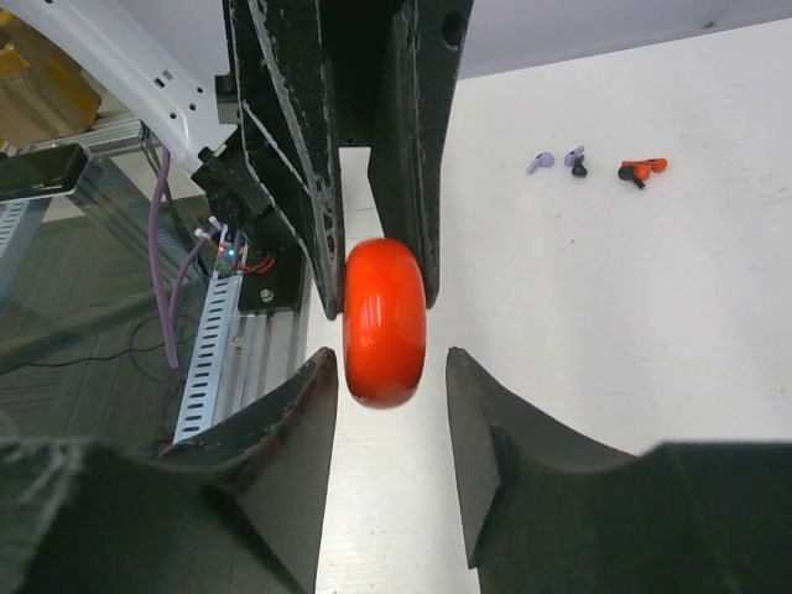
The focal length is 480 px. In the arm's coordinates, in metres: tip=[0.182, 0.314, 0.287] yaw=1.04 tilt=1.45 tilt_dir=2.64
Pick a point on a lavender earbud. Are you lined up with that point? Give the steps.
Lavender earbud: at (546, 160)
Spot straight below the gripper: (393, 357)
Gap right in the image ≈ 0.114 m
Gap up in the image ≈ 0.350 m
Image right, in the arm's axes = (cos(yaw), sin(yaw)) = (cos(1.04), sin(1.04)) = (0.506, 0.862)
Image up, in the arm's axes = (-sin(yaw), cos(yaw)) = (-0.862, 0.506)
Move = gap right · image right + gap up · image up = 0.114 · (0.506, 0.862) + 0.350 · (-0.862, 0.506) = (-0.244, 0.275) m
New position = tip + move = (0.182, 0.314) + (-0.244, 0.275) = (-0.062, 0.589) m
Distance to move = √((-0.244)² + 0.275²) = 0.368 m
Lined up (within 0.02 m)? 0.368 ≥ 0.02, so no
